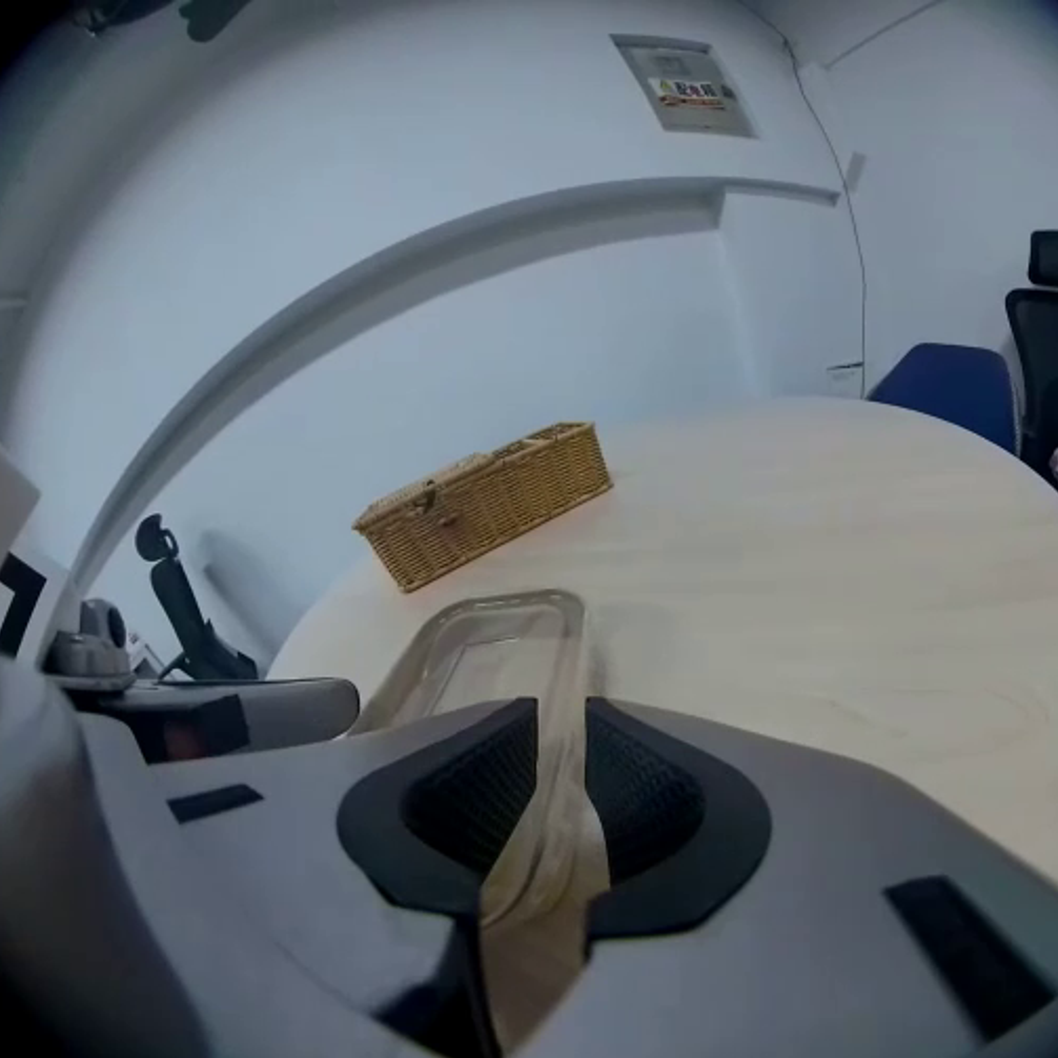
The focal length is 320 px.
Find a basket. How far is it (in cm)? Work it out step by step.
Location: (486, 503)
Opposite edges: (377, 555), (599, 444)
Apparent size = sqrt((599 - 377)^2 + (555 - 444)^2) = 248 px
Real size: about 28.7 cm
Depth = focal length * real size / apparent size = 320 * 28.7 / 248 = 37.0 cm
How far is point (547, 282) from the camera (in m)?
0.871
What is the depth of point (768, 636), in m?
0.153
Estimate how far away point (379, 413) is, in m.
0.946
